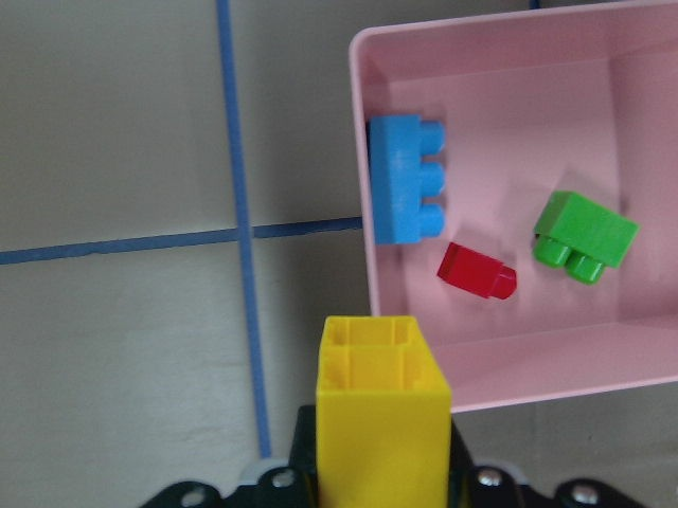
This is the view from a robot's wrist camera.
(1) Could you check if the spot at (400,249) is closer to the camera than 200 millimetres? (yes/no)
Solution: No
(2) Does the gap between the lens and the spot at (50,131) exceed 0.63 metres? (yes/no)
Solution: No
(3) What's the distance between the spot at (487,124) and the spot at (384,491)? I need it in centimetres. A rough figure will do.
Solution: 34 centimetres
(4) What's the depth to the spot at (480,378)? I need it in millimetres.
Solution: 350 millimetres
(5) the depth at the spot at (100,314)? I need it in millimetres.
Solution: 400 millimetres
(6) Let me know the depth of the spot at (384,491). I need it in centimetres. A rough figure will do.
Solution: 12 centimetres
